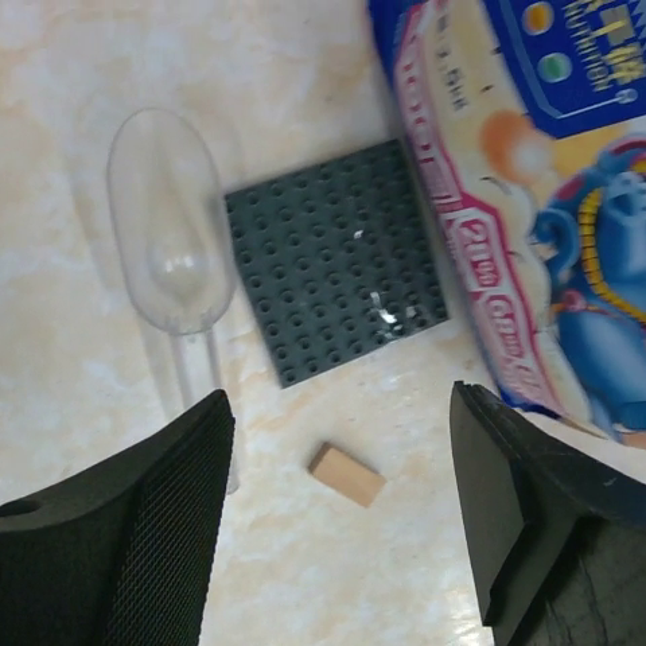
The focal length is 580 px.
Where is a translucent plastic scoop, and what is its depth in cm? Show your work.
Pixel: (166, 198)
Edge pixels: (123, 266), (228, 246)
Apparent size = sqrt((228 - 123)^2 + (266 - 246)^2) = 107 px
Physical size ≈ 6.4 cm
Distance from the camera = focal length * physical size / apparent size = 580 * 6.4 / 107 = 34.7 cm
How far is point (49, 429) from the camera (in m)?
0.347
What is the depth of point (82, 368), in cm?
34.8
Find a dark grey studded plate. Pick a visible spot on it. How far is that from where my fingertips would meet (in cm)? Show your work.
Where the fingertips would meet: pixel (348, 398), depth ≈ 14.9 cm
Dark grey studded plate: pixel (329, 234), depth ≈ 37.4 cm
Forward = object depth - fingertip depth = 37.4 - 14.9 = 22.5 cm
Right of the fingertips ≈ -1.3 cm
Down from the fingertips ≈ -7.6 cm
Distance = sqrt(forward^2 + right^2 + down^2) = sqrt(22.5^2 + (-1.3)^2 + (-7.6)^2) = 23.8 cm
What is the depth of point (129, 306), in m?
0.351
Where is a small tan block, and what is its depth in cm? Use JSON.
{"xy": [337, 470], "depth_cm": 39.5}
